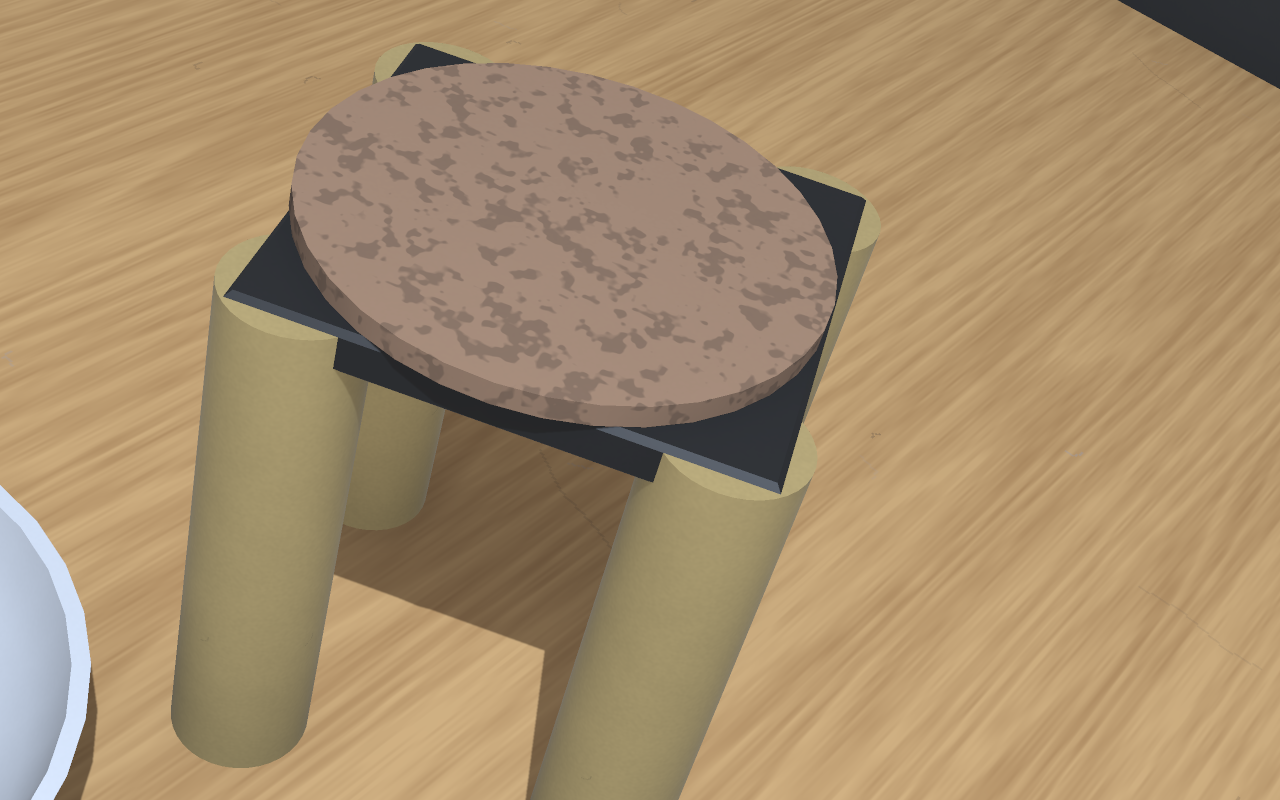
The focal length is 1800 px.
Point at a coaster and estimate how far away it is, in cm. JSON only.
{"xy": [561, 244], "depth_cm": 27.6}
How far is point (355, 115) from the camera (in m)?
0.29
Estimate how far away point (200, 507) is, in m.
0.28
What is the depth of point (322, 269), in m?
0.26
